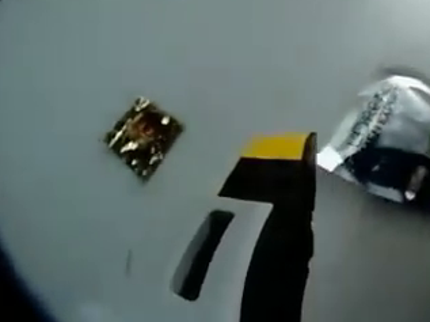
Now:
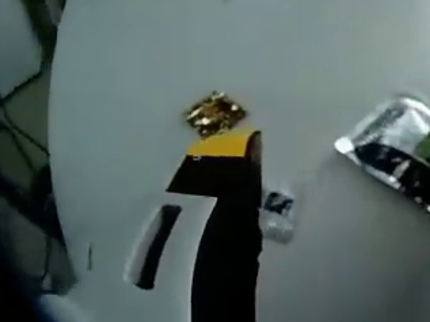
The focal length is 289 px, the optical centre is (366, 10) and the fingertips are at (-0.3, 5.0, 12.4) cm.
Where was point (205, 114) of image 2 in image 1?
[130, 136]
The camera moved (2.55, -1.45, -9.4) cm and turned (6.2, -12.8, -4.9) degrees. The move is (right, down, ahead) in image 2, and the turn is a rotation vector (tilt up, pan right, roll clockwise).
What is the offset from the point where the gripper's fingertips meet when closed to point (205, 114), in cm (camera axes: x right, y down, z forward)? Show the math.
In image 1: (130, 136)
Lens distortion: too large to triangulate
Depth by eye ≈ 28.6 cm
Right of the camera ≈ -19.1 cm
Down from the camera ≈ 12.3 cm
From the fingertips = (right, down, depth) - fingertips = (-19.1, 12.3, 28.6) - (-0.3, 5.0, 12.4) = (-18.8, 7.3, 16.2) cm
Between the fingers? no
